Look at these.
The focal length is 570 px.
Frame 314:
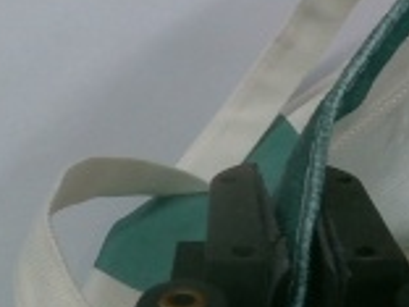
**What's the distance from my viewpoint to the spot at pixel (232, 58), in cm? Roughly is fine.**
32

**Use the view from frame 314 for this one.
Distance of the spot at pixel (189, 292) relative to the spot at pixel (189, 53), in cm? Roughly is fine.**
26

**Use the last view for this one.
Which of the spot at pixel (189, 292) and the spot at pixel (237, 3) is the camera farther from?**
spot at pixel (237, 3)

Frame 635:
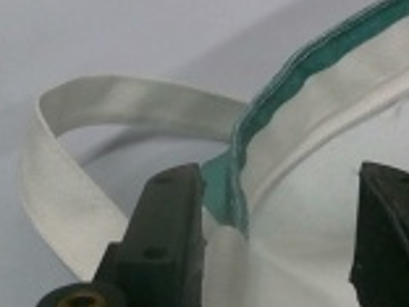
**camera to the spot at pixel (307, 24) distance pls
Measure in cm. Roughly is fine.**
29

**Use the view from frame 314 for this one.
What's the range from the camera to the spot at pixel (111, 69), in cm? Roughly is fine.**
32

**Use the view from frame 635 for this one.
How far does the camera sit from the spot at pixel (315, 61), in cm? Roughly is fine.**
17

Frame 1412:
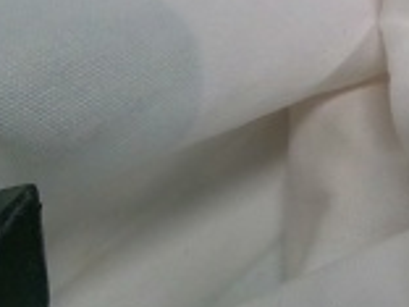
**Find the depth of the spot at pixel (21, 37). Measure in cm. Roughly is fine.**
13

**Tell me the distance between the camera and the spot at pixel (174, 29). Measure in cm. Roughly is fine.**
15

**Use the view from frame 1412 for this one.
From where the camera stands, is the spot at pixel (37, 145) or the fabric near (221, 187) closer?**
spot at pixel (37, 145)

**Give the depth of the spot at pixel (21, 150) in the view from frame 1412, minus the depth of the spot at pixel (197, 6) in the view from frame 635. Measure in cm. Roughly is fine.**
-17

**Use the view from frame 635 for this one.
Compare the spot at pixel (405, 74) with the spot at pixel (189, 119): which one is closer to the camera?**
spot at pixel (405, 74)

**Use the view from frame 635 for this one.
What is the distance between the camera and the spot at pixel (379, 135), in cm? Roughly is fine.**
18

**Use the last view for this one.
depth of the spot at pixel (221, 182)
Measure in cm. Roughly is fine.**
18

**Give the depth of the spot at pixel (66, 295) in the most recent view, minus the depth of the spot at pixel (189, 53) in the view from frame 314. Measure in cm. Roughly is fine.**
-16

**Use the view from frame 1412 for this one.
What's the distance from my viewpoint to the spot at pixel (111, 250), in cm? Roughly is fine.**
17

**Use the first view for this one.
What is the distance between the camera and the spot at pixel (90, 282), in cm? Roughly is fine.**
25

